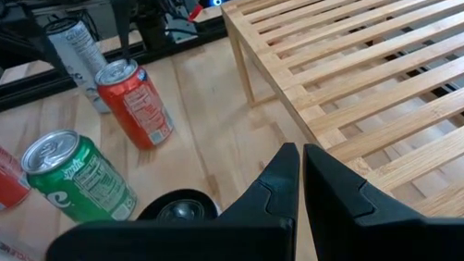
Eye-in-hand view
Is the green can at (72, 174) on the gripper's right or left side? Confirmed: left.
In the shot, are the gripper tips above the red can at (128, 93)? No.
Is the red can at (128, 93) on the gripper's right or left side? Confirmed: left.
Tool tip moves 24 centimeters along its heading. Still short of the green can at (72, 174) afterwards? no
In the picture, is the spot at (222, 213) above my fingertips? No.
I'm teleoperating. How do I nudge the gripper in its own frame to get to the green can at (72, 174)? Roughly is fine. It's 21 centimeters to the left, 11 centimeters down and 15 centimeters forward.
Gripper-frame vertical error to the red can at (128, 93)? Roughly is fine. In the gripper frame, the vertical correction needed to align with the red can at (128, 93) is 6 centimeters down.
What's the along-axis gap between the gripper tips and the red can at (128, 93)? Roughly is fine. Estimated 27 centimeters.
